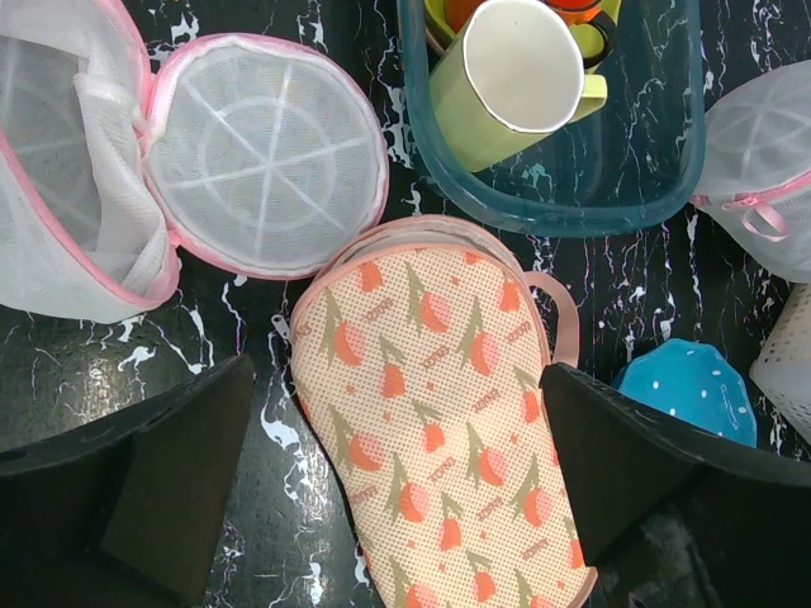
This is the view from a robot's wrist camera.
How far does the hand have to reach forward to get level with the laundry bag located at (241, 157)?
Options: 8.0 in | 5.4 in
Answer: 8.0 in
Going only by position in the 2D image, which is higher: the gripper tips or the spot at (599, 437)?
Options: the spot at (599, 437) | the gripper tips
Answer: the gripper tips
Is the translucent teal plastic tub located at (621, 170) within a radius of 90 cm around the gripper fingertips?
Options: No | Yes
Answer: Yes
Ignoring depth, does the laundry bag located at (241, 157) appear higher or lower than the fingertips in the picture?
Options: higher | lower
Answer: higher
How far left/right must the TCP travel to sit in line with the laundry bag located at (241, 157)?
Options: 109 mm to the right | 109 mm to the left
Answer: 109 mm to the left
